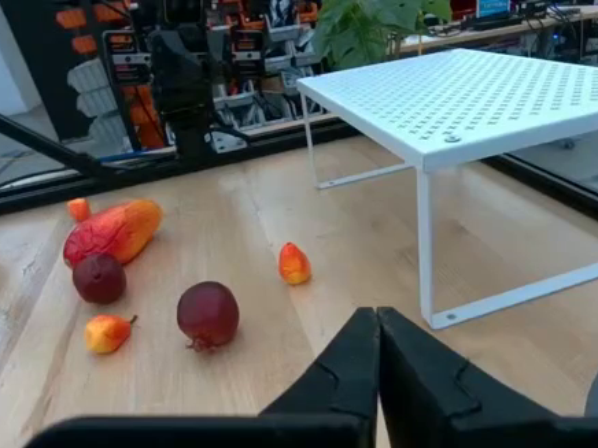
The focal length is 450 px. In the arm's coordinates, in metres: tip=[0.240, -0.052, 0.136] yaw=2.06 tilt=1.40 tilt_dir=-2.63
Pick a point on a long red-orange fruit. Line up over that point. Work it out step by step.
Long red-orange fruit: pixel (115, 232)
Going straight down, the gripper lands: below the image
Error right in the image ≈ -0.239 m
Error up in the image ≈ 0.302 m
Image right, in the arm's axes = (cos(yaw), sin(yaw)) = (cos(2.06), sin(2.06)) = (-0.470, 0.883)
Image up, in the arm's axes = (-sin(yaw), cos(yaw)) = (-0.883, -0.470)
Move = error right · image right + error up · image up = -0.239 · (-0.470, 0.883) + 0.302 · (-0.883, -0.470) = (-0.154, -0.353) m
New position = tip + move = (0.240, -0.052) + (-0.154, -0.353) = (0.086, -0.405) m
Distance to move = √((-0.154)² + (-0.353)²) = 0.385 m
Already lined up (within 0.02 m)? 0.385 ≥ 0.02, so no
